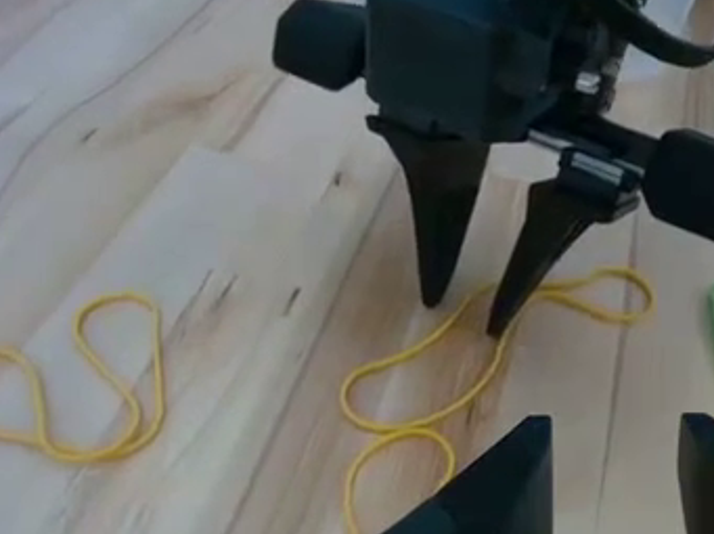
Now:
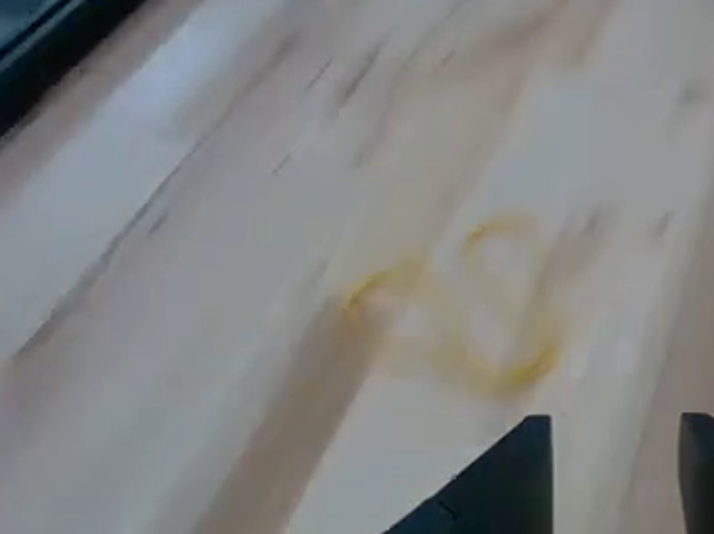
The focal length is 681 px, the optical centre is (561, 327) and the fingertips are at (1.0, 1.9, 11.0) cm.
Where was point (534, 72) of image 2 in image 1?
[186, 153]
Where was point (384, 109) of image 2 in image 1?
[5, 182]
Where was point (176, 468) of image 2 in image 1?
out of view
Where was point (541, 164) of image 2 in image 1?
[177, 240]
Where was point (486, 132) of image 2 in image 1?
[123, 209]
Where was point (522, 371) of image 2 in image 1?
[119, 445]
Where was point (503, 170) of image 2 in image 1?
[135, 246]
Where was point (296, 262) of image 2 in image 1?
out of view
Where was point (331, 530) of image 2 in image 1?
out of view
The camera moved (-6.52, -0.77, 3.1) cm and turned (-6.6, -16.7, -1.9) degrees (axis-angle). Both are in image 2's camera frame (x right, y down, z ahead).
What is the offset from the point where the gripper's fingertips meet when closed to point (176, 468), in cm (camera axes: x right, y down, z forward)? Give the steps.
Same point in image 1: out of view, so can't triangulate
Depth ≈ 22.4 cm
Right of the camera = (x - centre x) × depth / focal length = (176 - 561) × 22.4 / 681 = -12.7 cm
Down from the camera = (y - centre y) × depth / focal length = (468 - 327) × 22.4 / 681 = 4.6 cm
Offset = (right, down, depth) - fingertips = (-12.7, 4.6, 22.4) - (1.0, 1.9, 11.0) = (-13.7, 2.7, 11.4) cm
Between the fingers? no
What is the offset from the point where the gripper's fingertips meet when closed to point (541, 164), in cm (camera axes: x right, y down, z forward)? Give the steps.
Same point in image 1: (177, 240)
Lens distortion: small
Corrected for the turn = (177, 240) rotated by (6.6, 16.7, 1.9) degrees = (406, 164)
Disparity in x = 406 - 541 = -135 px
Pixels from centre = 406 - 561 = -155 px
Depth = (focal length × move right - pixels from centre × move ahead) / disparity = (681 × (-6.52) - (-155) × 3.1) / (-135) = (-4440.12 - (-480.5)) / (-135) = -3959.62 / (-135) = 29.3 cm
Right of the camera = (x - centre x) × depth / focal length = (541 - 561) × 29.3 / 681 = -0.9 cm
Down from the camera = (y - centre y) × depth / focal length = (164 - 327) × 29.3 / 681 = -7.0 cm
Offset = (right, down, depth) - fingertips = (-0.9, -7.0, 29.3) - (1.0, 1.9, 11.0) = (-1.9, -8.9, 18.3) cm
Between the fingers? no
